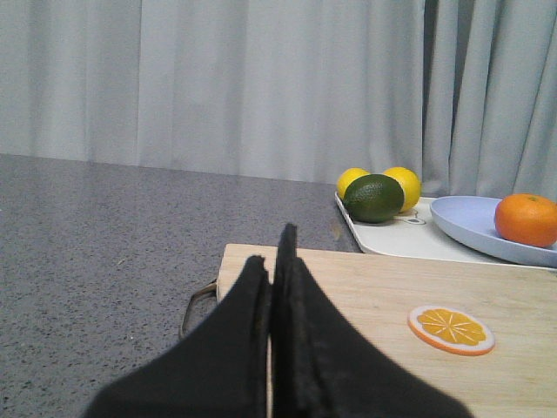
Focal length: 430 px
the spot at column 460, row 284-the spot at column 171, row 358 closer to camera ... The spot at column 171, row 358
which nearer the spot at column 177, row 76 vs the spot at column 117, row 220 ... The spot at column 117, row 220
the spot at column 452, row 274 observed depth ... 0.406 m
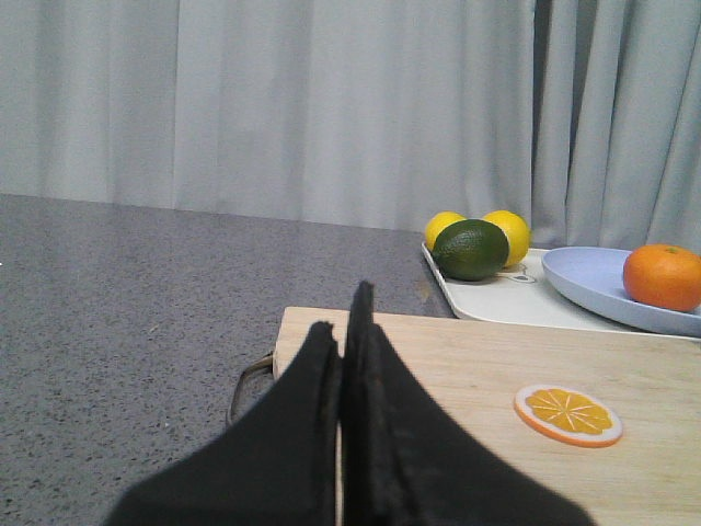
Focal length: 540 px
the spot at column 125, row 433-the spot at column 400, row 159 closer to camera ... The spot at column 125, row 433
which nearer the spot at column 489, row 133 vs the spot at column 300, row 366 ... The spot at column 300, row 366
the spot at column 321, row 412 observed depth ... 0.083 m
